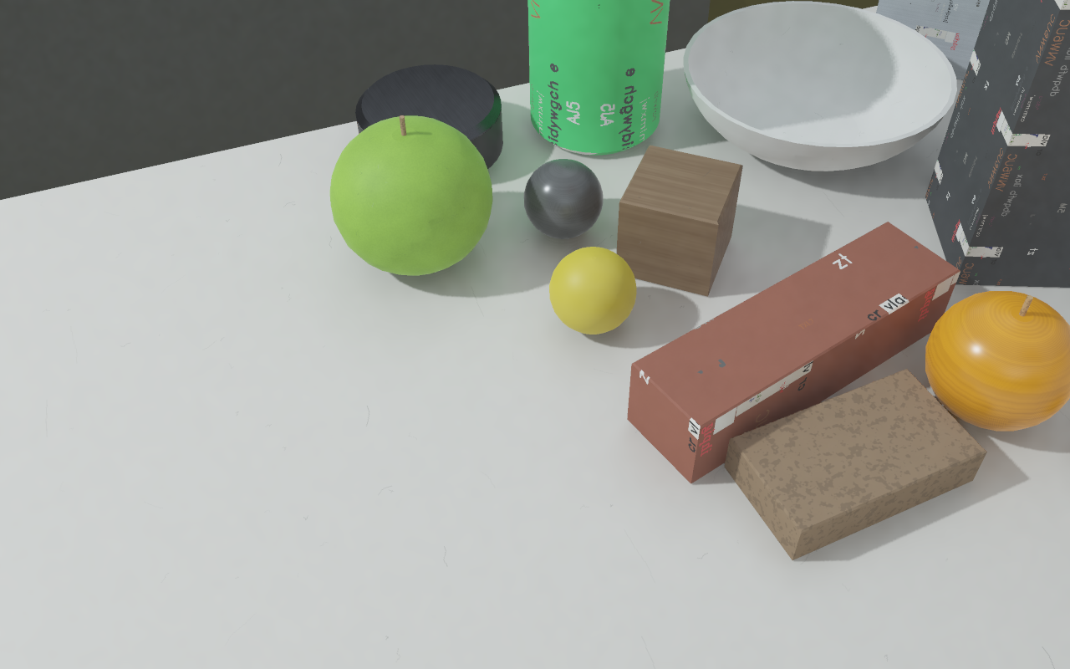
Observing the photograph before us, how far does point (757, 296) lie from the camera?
1.548 ft

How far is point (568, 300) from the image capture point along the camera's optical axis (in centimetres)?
48.6

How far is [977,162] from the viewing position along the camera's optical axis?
504 millimetres

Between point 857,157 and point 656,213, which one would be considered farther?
point 857,157

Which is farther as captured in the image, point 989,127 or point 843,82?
point 843,82

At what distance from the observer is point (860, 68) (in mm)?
647

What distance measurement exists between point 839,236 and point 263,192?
327 millimetres

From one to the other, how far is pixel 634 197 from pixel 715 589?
196 mm

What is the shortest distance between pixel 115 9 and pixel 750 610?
0.774 meters

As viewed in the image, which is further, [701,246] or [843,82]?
[843,82]

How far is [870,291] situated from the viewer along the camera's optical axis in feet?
1.552

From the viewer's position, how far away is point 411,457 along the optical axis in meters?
0.461

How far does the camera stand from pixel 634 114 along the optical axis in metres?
0.594

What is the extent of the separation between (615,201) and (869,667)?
293 mm

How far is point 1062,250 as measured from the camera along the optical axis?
20.13 inches

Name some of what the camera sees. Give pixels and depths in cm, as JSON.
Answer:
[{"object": "cube", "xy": [678, 218], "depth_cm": 50.0}, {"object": "box", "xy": [852, 462], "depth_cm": 42.8}]

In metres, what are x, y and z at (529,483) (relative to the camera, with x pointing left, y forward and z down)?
(0.002, 0.450, 0.065)

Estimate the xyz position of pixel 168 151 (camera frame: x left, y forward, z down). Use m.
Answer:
(0.360, 1.008, -0.179)
